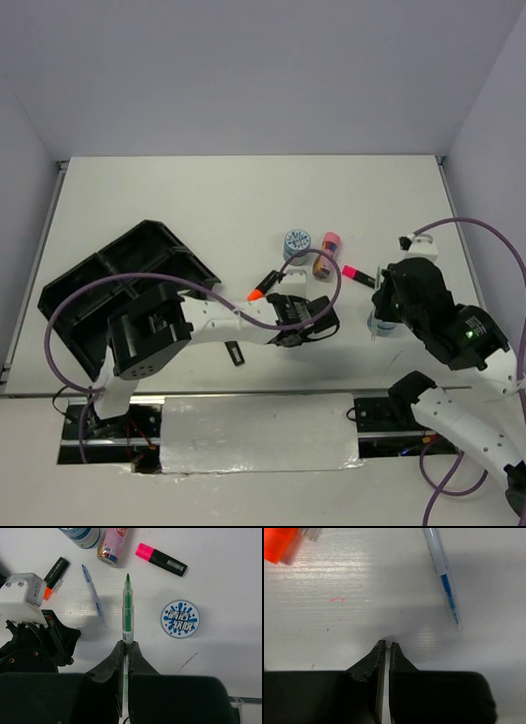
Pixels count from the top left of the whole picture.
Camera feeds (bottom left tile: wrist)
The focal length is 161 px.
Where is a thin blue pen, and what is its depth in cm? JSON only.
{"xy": [93, 595], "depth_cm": 34.4}
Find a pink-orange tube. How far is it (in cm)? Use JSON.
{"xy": [112, 544], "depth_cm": 29.7}
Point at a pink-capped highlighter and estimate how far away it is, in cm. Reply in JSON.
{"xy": [162, 561], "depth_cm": 31.0}
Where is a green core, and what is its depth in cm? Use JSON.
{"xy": [127, 606], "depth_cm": 12.9}
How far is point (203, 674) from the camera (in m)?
0.317
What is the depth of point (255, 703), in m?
0.302
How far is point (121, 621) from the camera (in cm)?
34.3
